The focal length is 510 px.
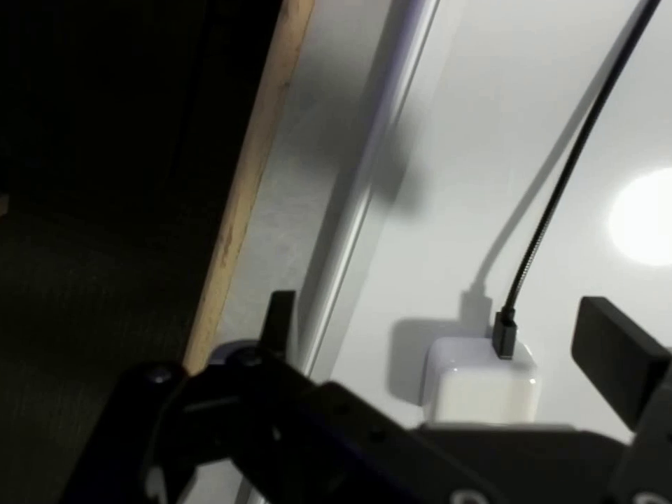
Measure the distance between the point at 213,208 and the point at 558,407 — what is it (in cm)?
89.0

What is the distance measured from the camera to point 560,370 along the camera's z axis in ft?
0.789

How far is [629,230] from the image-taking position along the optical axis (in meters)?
0.214

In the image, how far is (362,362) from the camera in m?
0.247

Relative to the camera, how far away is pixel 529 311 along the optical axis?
9.07 inches

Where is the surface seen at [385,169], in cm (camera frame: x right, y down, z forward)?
(2.0, -3.4, 21.1)

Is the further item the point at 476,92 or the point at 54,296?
the point at 54,296

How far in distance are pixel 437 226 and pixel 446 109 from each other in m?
0.048

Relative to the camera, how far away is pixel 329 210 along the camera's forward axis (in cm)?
23.0

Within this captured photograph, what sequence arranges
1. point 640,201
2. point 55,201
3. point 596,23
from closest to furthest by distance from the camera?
point 596,23
point 640,201
point 55,201

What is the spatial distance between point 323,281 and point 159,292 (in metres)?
0.961

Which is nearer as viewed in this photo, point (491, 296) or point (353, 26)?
point (353, 26)

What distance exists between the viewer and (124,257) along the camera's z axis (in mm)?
1095

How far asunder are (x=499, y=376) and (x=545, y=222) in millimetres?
66

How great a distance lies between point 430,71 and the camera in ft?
0.645

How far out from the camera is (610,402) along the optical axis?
0.453ft

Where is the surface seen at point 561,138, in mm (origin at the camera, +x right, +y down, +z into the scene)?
(89, -45, 203)

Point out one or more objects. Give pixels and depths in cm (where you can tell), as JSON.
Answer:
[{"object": "cable", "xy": [565, 176]}, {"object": "adapter", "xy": [484, 392], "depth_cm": 21.5}]
